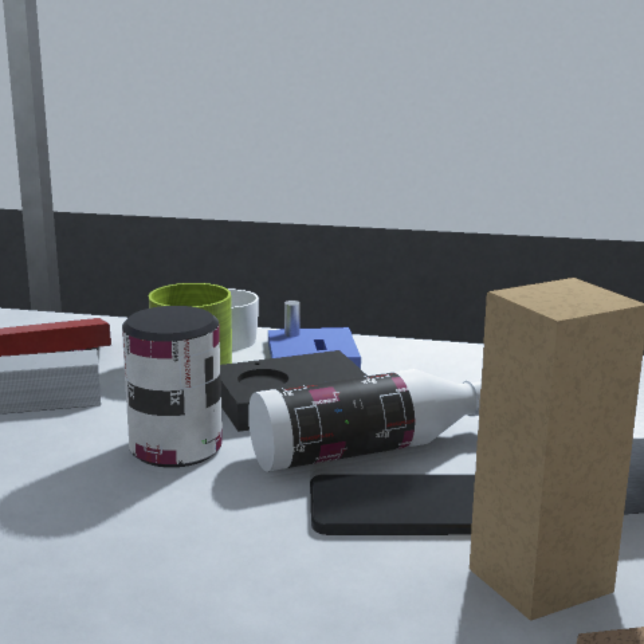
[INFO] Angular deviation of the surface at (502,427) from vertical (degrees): 0
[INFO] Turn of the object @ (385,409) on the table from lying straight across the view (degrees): 22
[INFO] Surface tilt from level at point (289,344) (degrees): 0
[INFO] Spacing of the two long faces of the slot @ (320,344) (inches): 0.4
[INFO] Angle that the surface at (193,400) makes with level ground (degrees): 90
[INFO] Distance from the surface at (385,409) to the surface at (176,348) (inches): 6.5
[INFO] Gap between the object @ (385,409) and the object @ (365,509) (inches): 0.6
